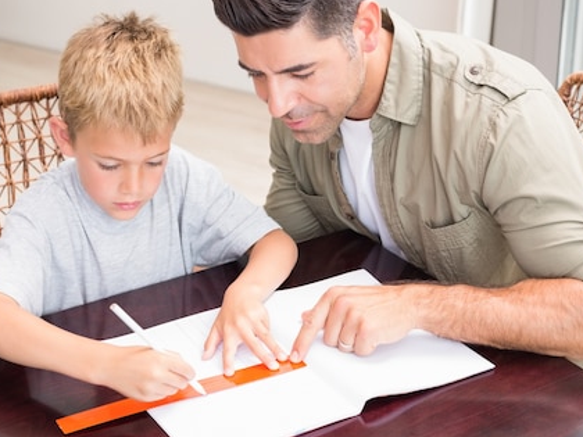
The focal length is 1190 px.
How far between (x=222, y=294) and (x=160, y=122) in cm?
24

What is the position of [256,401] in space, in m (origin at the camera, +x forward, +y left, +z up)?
(1.30, 0.04, -0.20)

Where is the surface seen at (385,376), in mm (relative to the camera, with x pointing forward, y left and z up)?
(1340, -105, -177)

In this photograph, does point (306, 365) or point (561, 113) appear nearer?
point (306, 365)

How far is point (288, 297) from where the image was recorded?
1525 millimetres

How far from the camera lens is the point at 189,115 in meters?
3.96

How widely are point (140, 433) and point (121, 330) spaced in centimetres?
22

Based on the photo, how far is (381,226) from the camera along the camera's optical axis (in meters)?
1.75

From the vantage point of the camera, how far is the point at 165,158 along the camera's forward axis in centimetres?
159

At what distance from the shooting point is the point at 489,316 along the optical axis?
142 centimetres

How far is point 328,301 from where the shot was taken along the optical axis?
4.66ft

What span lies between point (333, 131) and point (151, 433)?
0.56 metres

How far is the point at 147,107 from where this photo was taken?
1519 mm

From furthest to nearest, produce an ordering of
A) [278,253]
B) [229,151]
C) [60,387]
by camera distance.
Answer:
1. [229,151]
2. [278,253]
3. [60,387]

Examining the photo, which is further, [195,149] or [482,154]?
[195,149]

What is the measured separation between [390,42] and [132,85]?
40 cm

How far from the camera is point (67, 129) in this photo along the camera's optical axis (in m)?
1.59

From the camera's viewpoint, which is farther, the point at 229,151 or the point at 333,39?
the point at 229,151

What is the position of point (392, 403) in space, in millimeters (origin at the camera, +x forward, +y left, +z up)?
(1309, -110, -202)

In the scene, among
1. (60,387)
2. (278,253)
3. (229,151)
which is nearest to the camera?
(60,387)

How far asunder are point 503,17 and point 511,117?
68.7 inches

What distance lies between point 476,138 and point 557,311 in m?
0.26

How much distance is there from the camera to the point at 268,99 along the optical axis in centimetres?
158
